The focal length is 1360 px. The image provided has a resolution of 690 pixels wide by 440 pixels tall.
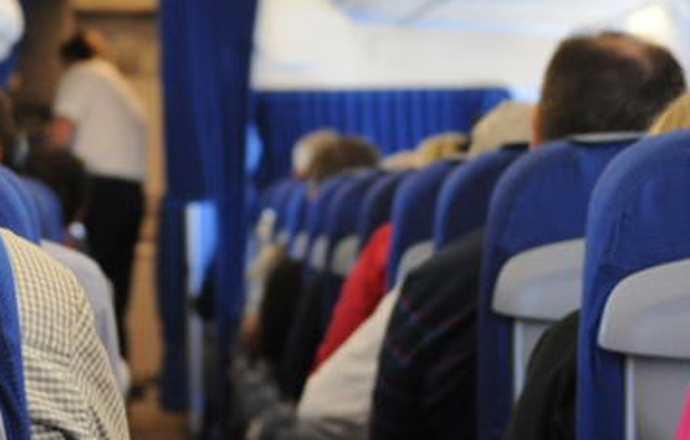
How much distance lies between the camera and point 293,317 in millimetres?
5847

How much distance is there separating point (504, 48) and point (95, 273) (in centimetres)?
780

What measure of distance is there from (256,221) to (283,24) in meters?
1.60

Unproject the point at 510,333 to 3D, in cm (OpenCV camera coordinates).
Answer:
(33, 23, 275)

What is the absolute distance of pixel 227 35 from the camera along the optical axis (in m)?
8.70

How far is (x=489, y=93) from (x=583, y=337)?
847 cm

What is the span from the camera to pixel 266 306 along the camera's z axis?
5.86 meters

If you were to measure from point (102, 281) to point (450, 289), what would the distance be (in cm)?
85

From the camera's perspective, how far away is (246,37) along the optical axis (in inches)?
344

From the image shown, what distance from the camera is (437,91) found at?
34.3 feet

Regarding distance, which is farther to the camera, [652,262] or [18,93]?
[18,93]

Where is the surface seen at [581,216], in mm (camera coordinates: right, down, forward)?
(455, -7, 2656)

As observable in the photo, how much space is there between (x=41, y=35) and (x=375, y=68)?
3066 mm

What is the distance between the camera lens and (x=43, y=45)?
11.6 meters

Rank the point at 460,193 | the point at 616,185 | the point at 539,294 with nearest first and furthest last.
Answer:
the point at 616,185, the point at 539,294, the point at 460,193

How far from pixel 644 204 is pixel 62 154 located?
405 centimetres

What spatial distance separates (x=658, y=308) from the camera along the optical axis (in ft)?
6.93

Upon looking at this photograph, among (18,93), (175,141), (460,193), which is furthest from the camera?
(18,93)

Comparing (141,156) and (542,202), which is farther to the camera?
(141,156)

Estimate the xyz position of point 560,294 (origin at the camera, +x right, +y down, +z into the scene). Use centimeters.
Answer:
(41, 14, 261)

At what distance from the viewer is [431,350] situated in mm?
3045

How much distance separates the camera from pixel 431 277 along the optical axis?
3000 mm

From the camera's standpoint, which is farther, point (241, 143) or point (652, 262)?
point (241, 143)
